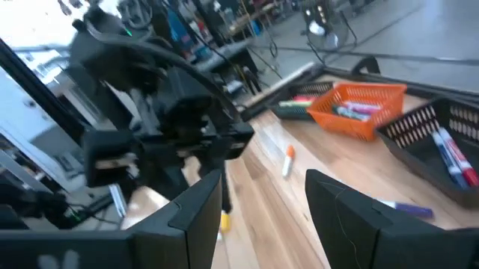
Query: Suppose a depth-based mist overlay is applied to the picture. Which of the purple-capped marker located at (423, 212) or the orange-capped marker located at (290, 152) would be hidden more by the mist?
Result: the orange-capped marker
Query: Suppose you list the objects from nearest to farthest relative to the camera. Is the orange-capped marker located at (290, 152) listed earlier than the purple-capped marker located at (423, 212)?
Result: no
Query: Reading the camera's view from left to right, is the gripper reached before the orange-capped marker located at (290, 152)?
Result: yes
Query: Which side of the frame should the arm head for if it wants to avoid the purple-capped marker located at (423, 212): left or right?
Result: left
Query: Suppose this picture is shown in an ordinary, unmirrored preview. Does the purple-capped marker located at (423, 212) appear on the right or left side of the orange-capped marker located at (290, 152)?
Result: right
Query: Scanning this photo from bottom to top, which of the purple-capped marker located at (423, 212) or the orange-capped marker located at (290, 152) do you reach last?
Result: the orange-capped marker
